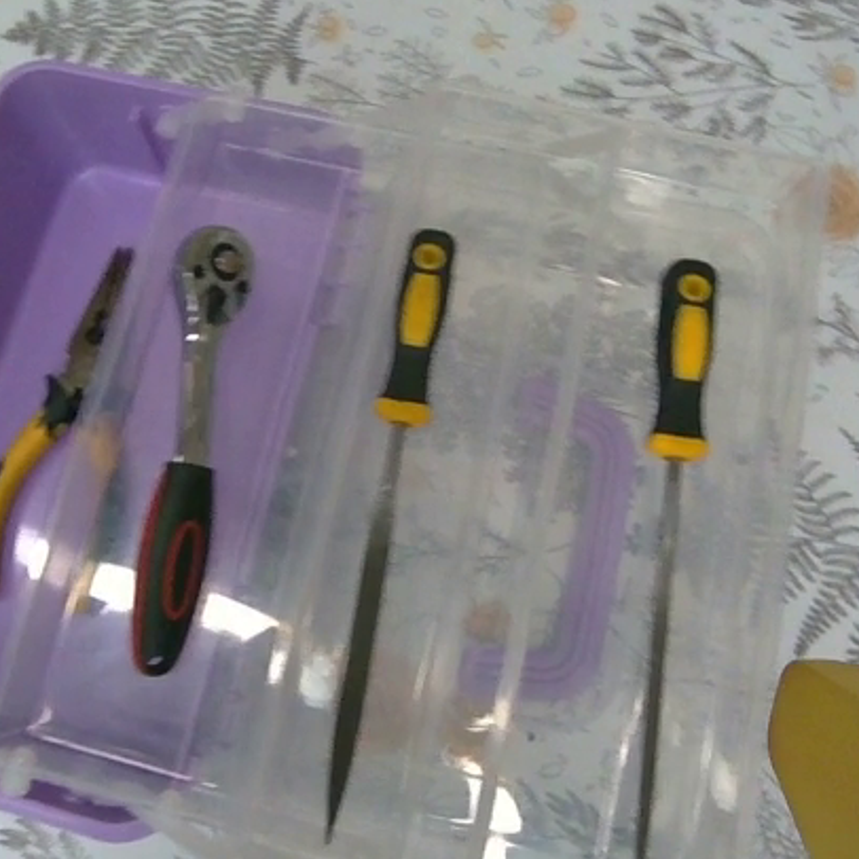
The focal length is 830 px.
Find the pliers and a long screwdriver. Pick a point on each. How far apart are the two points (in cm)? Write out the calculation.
Pliers: at (64, 388), depth ≈ 35.7 cm
Long screwdriver: at (422, 299), depth ≈ 24.4 cm
Gap across the image ≈ 14.7 cm
Depth gap = 35.7 − 24.4 = 11.3 cm
Total distance = √(gap across the image² + depth gap²) = √(14.7² + 11.3²) = 18.5 cm
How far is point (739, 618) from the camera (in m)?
0.334
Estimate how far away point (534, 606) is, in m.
0.339
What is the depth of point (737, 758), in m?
0.319
